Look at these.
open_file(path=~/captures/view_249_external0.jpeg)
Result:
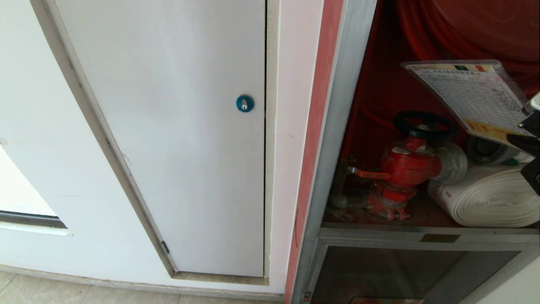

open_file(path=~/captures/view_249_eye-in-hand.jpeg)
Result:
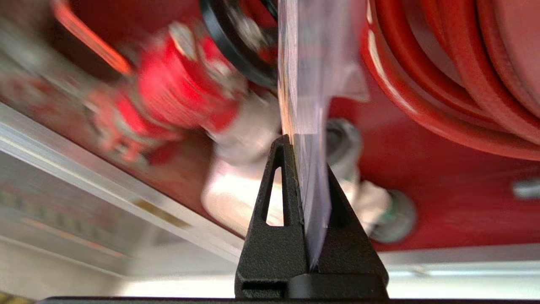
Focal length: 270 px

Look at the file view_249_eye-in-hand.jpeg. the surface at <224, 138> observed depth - 32.5 centimetres.
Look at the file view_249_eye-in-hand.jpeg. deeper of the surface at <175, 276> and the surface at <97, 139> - The surface at <175, 276>.
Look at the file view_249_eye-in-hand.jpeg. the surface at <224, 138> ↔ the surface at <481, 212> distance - 43.1 centimetres.
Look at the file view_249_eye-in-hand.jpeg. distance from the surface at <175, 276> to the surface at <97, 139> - 59.8 centimetres.
